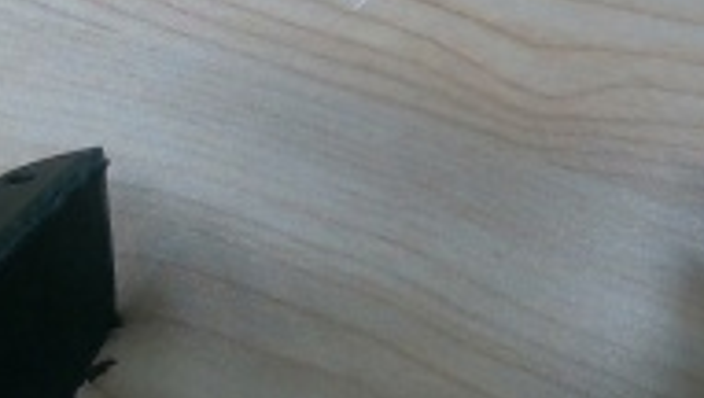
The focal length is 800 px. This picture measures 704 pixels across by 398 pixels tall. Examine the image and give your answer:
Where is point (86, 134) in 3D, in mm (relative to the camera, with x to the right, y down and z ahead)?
(-38, -9, 115)

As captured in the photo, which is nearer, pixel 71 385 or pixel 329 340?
pixel 71 385

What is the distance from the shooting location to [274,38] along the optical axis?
0.398ft

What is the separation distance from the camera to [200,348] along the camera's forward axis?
102 mm

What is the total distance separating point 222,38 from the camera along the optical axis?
121mm

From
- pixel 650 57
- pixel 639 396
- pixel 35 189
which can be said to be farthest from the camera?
pixel 650 57

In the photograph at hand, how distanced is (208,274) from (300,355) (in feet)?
0.054

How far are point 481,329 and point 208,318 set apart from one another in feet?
0.114

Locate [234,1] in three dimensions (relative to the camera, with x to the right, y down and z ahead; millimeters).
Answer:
(-18, -31, 124)

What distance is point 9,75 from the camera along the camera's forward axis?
11.9 centimetres

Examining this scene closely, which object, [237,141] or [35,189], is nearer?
[35,189]

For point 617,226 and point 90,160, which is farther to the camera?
point 617,226

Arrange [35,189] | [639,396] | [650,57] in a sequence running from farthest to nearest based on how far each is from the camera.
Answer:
[650,57], [639,396], [35,189]

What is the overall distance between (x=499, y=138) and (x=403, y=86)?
0.052 ft

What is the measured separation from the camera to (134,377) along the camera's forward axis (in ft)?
0.330

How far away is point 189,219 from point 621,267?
2.28 inches

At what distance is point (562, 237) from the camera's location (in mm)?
108

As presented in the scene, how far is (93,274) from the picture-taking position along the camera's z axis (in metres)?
0.085

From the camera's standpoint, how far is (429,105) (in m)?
0.117

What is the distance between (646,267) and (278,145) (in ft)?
0.173

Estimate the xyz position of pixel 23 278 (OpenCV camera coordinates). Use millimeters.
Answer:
(-29, 7, 71)

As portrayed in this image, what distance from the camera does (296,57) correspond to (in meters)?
0.120
